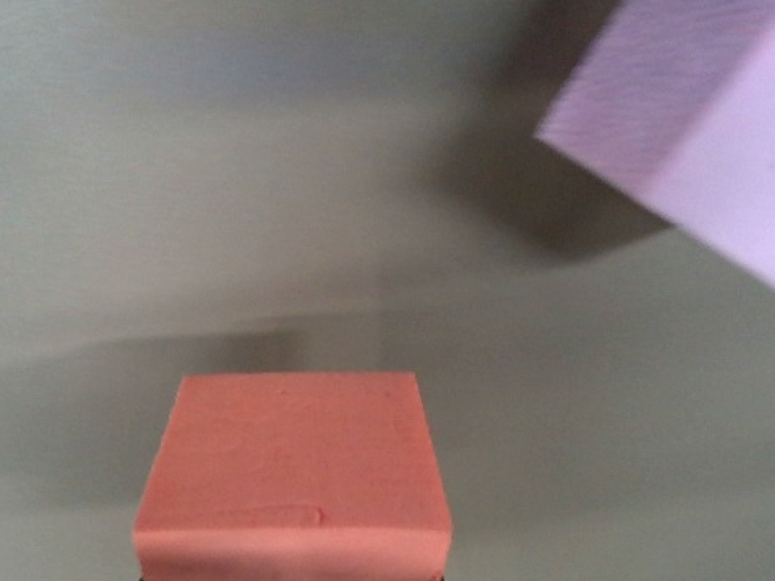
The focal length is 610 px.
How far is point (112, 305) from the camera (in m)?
0.194
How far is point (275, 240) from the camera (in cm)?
19.0
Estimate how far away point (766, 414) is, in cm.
25.8
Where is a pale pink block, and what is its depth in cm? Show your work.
Location: (292, 528)
Edges: (134, 543), (449, 539)
Span in the image = √((449 - 134)² + (543 - 539)²) = 315 px
Physical span ≈ 6.3 cm
Depth = focal length · physical span / span in the image = 610 · 6.3 / 315 = 12.2 cm
